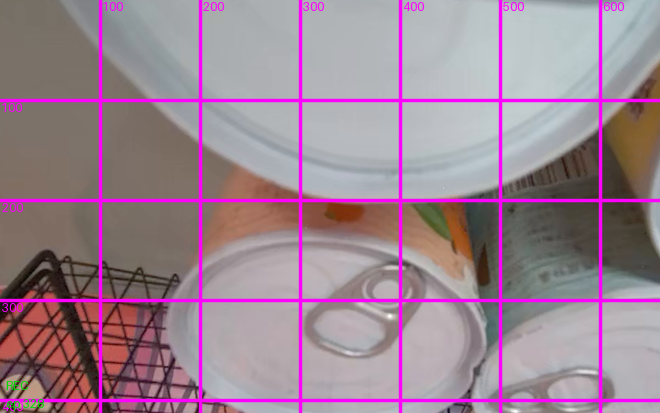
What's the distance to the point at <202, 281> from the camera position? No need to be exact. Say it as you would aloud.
ten centimetres

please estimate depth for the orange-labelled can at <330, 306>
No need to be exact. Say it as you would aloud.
eleven centimetres

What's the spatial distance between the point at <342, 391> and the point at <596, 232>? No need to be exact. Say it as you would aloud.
eight centimetres

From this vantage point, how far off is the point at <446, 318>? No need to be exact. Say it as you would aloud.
ten centimetres

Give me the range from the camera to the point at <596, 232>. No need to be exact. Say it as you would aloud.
ten centimetres

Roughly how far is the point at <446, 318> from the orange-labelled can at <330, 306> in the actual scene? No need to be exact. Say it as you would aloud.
three centimetres

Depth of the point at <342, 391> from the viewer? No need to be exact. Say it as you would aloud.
thirteen centimetres

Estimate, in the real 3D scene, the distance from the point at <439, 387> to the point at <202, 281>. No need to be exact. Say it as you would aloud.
seven centimetres

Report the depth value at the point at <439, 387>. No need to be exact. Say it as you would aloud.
twelve centimetres

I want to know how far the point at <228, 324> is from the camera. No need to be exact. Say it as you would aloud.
eleven centimetres

